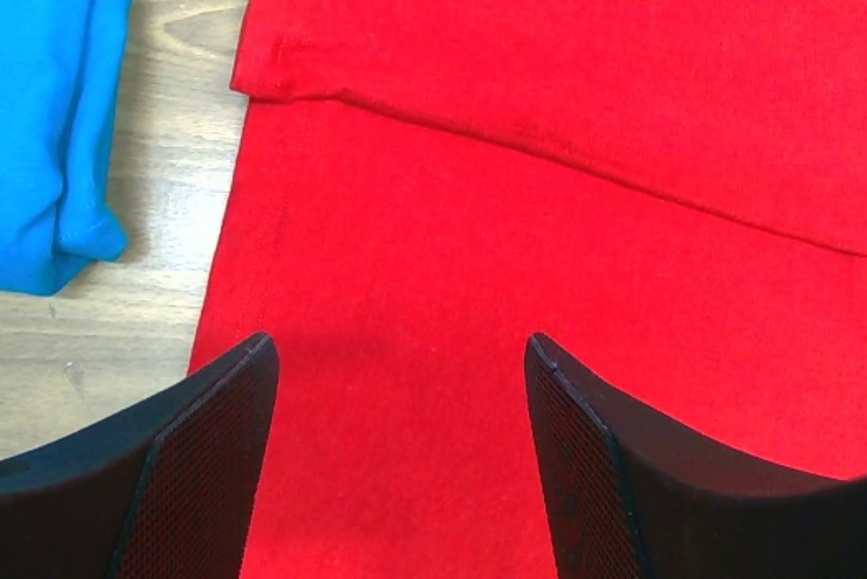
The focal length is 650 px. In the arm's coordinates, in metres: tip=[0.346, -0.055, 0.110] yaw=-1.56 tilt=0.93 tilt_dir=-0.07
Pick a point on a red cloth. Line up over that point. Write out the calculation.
Red cloth: pixel (609, 126)
Spot straight below the gripper: (382, 331)
Offset right in the image ≈ 0.085 m
Offset up in the image ≈ 0.077 m
Image right, in the arm's axes = (cos(yaw), sin(yaw)) = (cos(-1.56), sin(-1.56)) = (0.011, -1.000)
Image up, in the arm's axes = (-sin(yaw), cos(yaw)) = (1.000, 0.011)
Move = offset right × image right + offset up × image up = 0.085 × (0.011, -1.000) + 0.077 × (1.000, 0.011) = (0.078, -0.084) m
Goal = tip + move = (0.346, -0.055) + (0.078, -0.084) = (0.424, -0.139) m
Length of the move = √(0.078² + (-0.084)²) = 0.115 m
Lined up before the move (within 0.02 m)? 0.115 ≥ 0.02, so no
